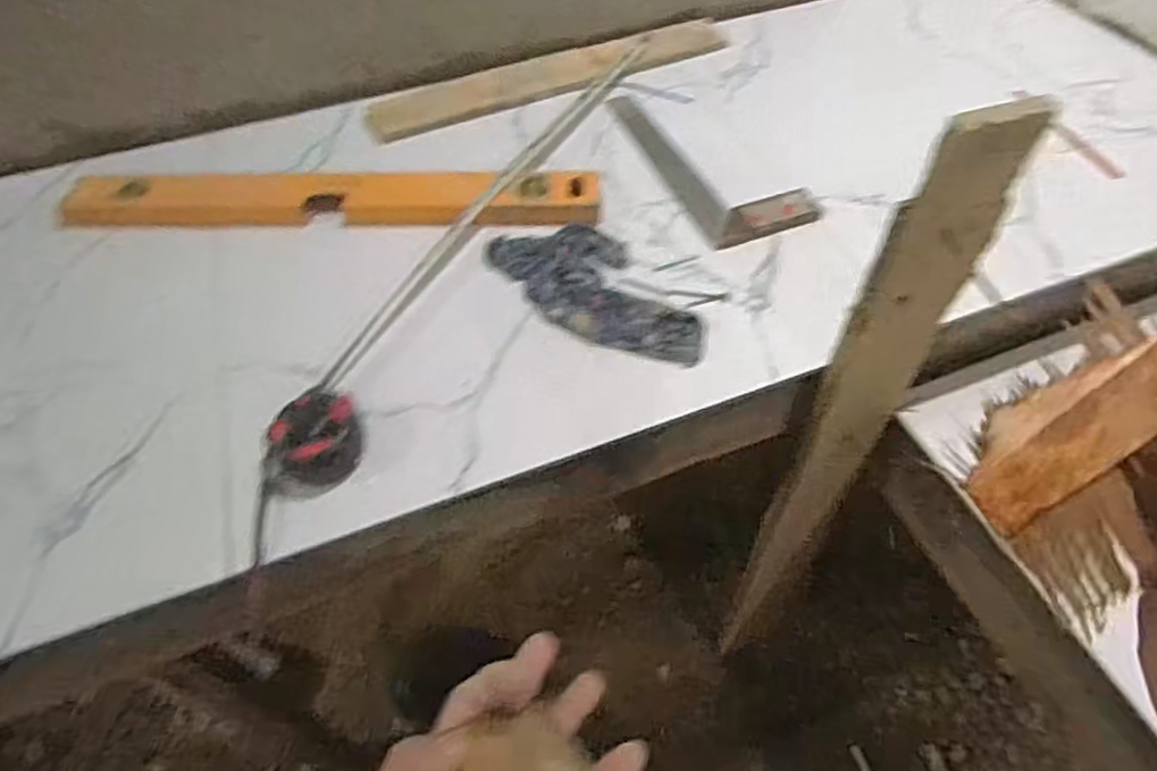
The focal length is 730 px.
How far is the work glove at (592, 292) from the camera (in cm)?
70.2
